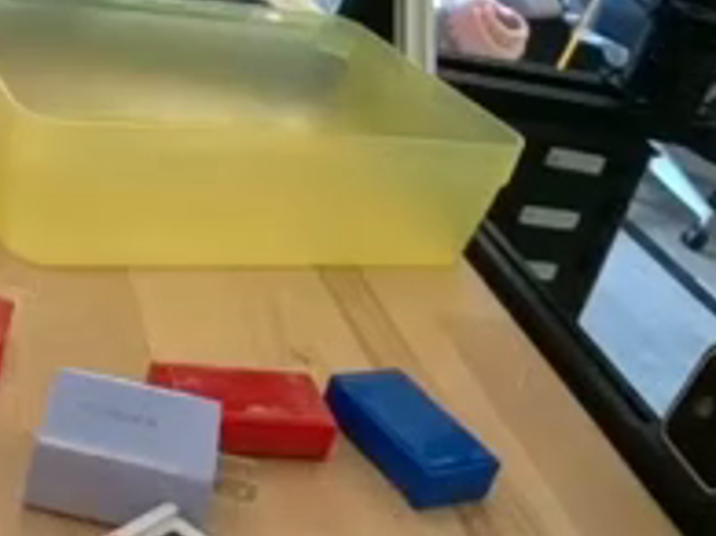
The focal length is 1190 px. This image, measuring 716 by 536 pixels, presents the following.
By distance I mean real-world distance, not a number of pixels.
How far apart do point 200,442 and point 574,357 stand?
0.770ft

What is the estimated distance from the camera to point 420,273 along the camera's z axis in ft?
1.96

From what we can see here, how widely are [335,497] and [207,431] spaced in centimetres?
6.0

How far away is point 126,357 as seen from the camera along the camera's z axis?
0.45m

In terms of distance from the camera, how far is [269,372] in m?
0.43

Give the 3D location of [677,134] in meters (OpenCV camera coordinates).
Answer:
(0.231, -0.096, 0.944)

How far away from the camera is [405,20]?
784 millimetres

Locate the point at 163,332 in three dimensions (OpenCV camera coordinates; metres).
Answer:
(-0.079, 0.026, 0.472)

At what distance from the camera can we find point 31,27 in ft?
2.12

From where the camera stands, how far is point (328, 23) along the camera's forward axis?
726 millimetres

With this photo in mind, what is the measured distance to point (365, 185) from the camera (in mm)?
551

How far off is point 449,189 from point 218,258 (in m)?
0.12

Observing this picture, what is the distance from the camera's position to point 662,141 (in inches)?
37.03

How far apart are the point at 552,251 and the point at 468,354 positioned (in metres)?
0.41

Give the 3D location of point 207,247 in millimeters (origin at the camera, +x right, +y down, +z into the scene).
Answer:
(-68, -9, 527)

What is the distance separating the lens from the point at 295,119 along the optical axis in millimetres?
719
